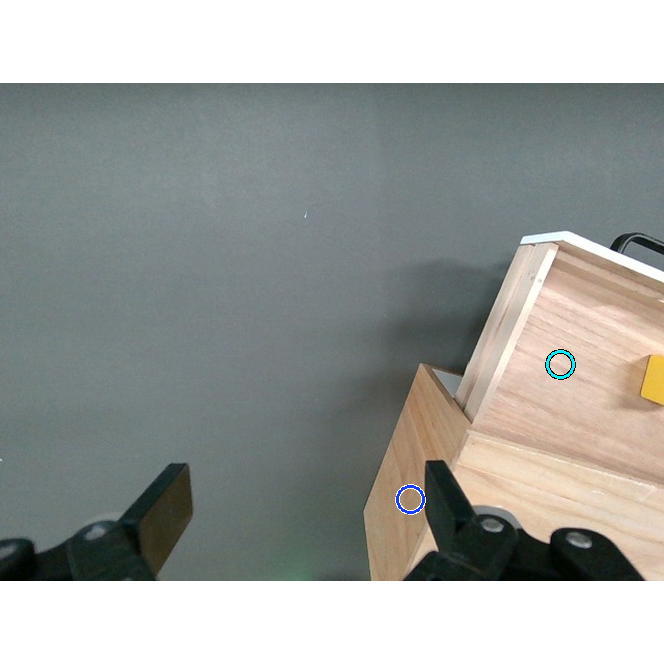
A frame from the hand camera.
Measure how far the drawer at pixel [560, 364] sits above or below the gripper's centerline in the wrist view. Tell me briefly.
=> Offset is 0.006 m up.
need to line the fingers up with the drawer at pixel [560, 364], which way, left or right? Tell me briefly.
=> Right.
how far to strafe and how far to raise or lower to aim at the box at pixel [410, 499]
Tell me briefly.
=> 0.094 m right and 0.145 m down should do it.
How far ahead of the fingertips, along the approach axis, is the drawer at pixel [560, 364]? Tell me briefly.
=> 0.282 m in the pointing direction.
